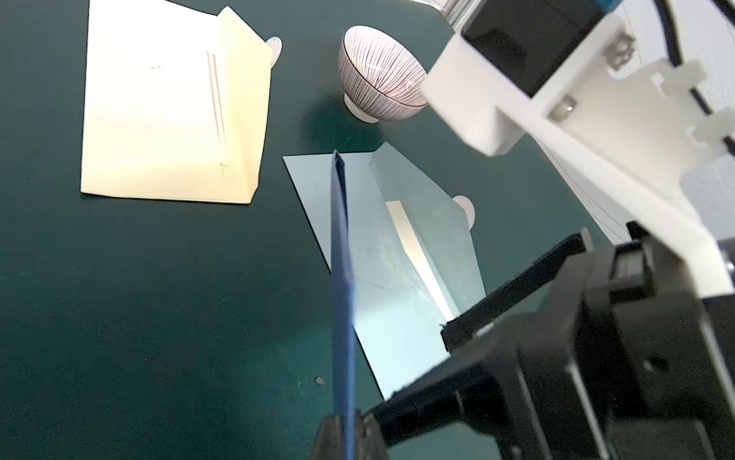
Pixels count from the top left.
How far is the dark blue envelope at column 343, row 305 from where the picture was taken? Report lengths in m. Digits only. 0.099
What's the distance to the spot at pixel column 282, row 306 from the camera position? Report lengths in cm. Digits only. 27.4
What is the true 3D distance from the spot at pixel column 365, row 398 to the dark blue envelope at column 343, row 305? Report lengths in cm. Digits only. 19.4
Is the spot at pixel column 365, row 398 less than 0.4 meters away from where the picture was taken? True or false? true
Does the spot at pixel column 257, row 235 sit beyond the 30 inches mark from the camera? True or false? false
